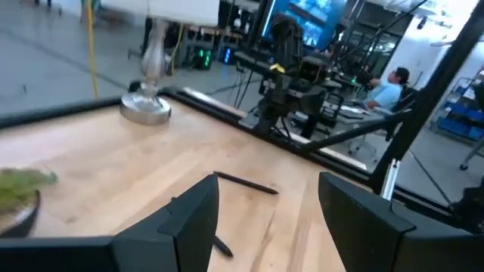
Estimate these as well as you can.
I need the approach-axis distance from the fingertips to the potted plant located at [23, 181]. Use a full sentence.
Along where the gripper points, the separation between its tips and the potted plant is 5.1 inches.
How far across, left or right, is the potted plant from the jaws? Use a full sentence.
Taken left-right from the claw, the potted plant is located 9.6 inches to the left.
From what the wrist cam shows, up or down to be dead-on the potted plant? Use a full sentence.
To line up on the potted plant, the camera view shows the gripper should go down.
